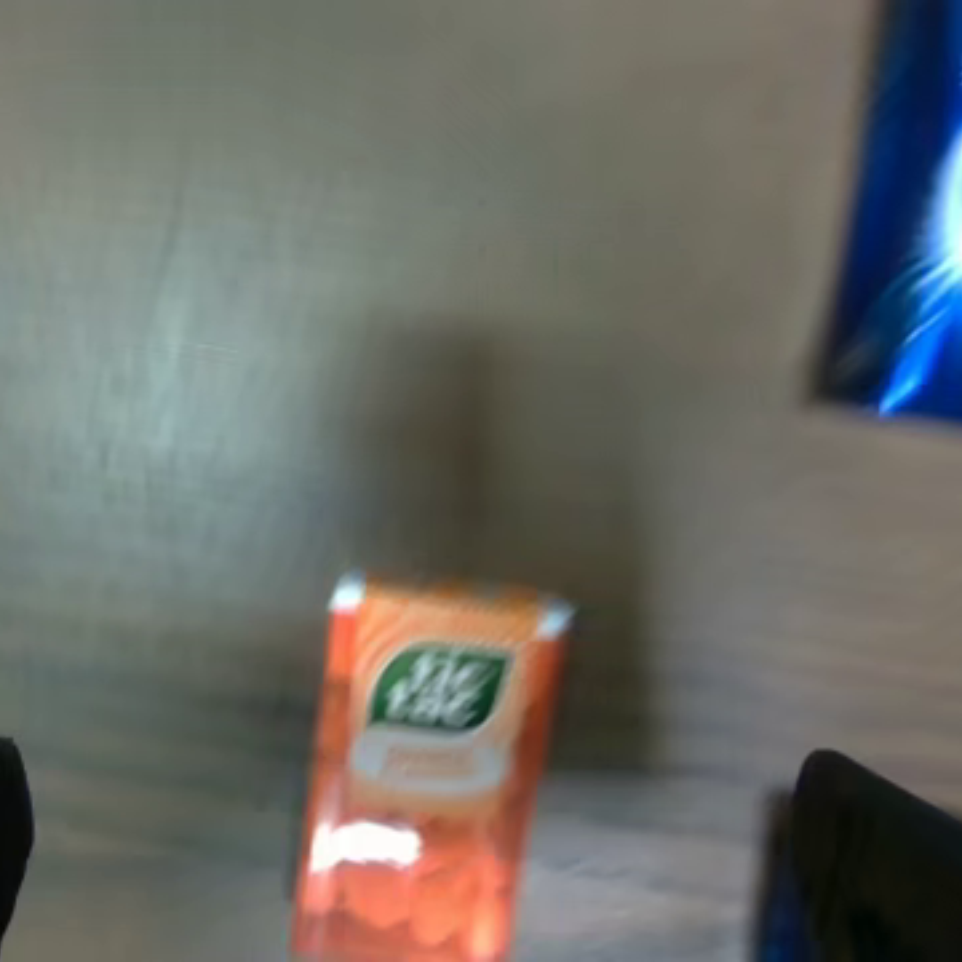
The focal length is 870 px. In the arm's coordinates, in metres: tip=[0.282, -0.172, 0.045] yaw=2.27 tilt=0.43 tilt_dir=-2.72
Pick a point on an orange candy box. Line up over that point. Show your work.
Orange candy box: at (434, 762)
Spot straight below the gripper: (376, 696)
Error right in the picture ≈ 0.010 m
Error up in the picture ≈ -0.011 m
Picture right, in the arm's axes = (cos(yaw), sin(yaw)) = (cos(2.27), sin(2.27)) = (-0.644, 0.765)
Picture up, in the arm's axes = (-sin(yaw), cos(yaw)) = (-0.765, -0.644)
Move = error right × picture right + error up × picture up = 0.010 × (-0.644, 0.765) + (-0.011) × (-0.765, -0.644) = (0.002, 0.015) m
Goal = tip + move = (0.282, -0.172) + (0.002, 0.015) = (0.284, -0.157) m
Distance to move = √(0.002² + 0.015²) = 0.015 m
Lined up already (within 0.02 m)? 0.015 < 0.02, so yes
